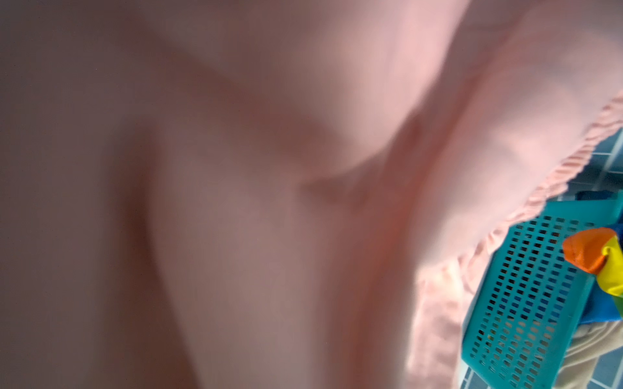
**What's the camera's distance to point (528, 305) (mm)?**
about 332 mm

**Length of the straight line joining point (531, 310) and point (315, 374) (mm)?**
about 430 mm

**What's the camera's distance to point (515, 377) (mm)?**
about 319 mm

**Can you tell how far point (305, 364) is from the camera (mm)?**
about 72 mm

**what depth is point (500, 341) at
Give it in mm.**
about 343 mm

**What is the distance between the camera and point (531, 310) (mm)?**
about 321 mm

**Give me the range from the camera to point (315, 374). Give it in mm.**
about 66 mm

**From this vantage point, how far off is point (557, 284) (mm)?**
about 305 mm

